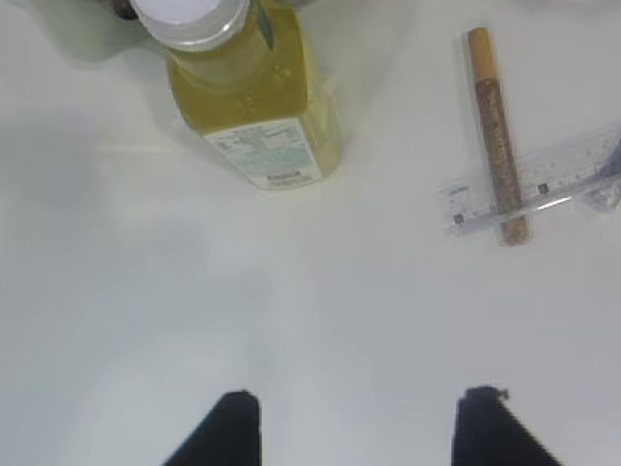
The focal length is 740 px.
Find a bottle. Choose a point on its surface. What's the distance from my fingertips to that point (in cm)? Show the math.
Where the fingertips would meet: pixel (355, 442), depth ≈ 12.0 cm
Bottle: pixel (244, 82), depth ≈ 29.9 cm
Ahead = object depth − fingertip depth = 29.9 − 12.0 = 17.9 cm
Right of the fingertips ≈ -4.1 cm
Down from the fingertips ≈ -9.8 cm
Distance = √(ahead² + right² + down²) = √(17.9² + (-4.1)² + (-9.8)²) = 20.8 cm
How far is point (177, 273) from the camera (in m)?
0.445
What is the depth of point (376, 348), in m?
0.426
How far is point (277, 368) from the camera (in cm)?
43.1
